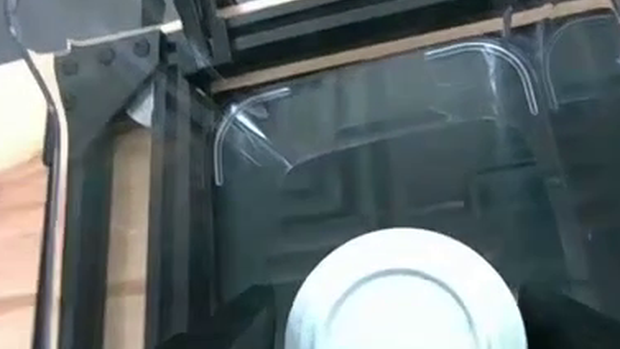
Depth-wise, which is further back, the spot at (615,330) or the spot at (310,38)?

The spot at (310,38), it's more distant.

distance the white-lidded spice jar at (407,348) and the spot at (290,267)
In metres, please.

0.148 m

How far from the camera would you say the spot at (441,341) is in metres?

Close to 0.082 m.

Can you tell how far the white-lidded spice jar at (407,348) is from the camera in metres?

The depth is 0.083 m.

I'd like the distance from the camera to the spot at (290,267). In metres, please.

The spot at (290,267) sits about 0.228 m away.

Find the real distance, not the image one, between the spot at (308,209) and the spot at (615,330). In metres, please.

About 0.165 m, straight-line.

Judging by depth only, is the spot at (308,209) nearer to the viewer than the spot at (423,269)?

nope

